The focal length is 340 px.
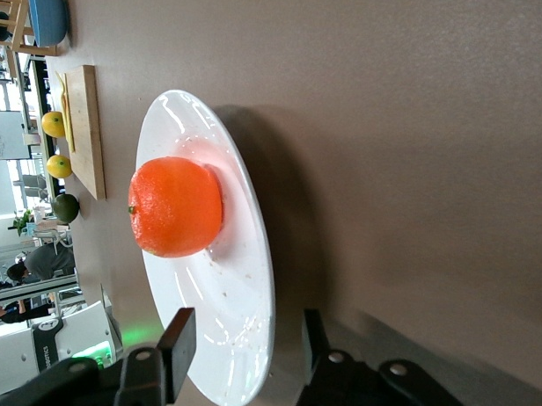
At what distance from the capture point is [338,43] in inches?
6.12

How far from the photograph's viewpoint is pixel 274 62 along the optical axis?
193 mm

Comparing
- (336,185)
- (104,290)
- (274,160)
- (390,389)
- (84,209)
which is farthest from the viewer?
(84,209)

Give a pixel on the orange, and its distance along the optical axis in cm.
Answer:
(176, 206), 22.1 cm

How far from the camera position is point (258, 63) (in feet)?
0.674

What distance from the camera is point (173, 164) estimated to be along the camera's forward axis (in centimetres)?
23.3

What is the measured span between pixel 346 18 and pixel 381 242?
0.330 feet

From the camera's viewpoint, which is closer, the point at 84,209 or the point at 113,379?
the point at 113,379

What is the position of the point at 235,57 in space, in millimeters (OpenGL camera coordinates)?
(-24, 96, -225)

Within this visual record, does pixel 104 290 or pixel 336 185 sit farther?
pixel 104 290

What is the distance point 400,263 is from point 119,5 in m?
0.453

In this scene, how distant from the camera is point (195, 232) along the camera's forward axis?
233mm

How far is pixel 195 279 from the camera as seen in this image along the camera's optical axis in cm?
31.2

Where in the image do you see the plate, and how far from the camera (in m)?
(219,316), 0.278 m

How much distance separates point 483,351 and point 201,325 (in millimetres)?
224

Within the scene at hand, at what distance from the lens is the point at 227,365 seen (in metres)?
0.242

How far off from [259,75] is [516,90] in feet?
0.457

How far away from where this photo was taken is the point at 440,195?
0.127 m

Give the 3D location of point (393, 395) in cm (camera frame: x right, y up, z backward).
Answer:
(3.6, -5.7, -9.9)
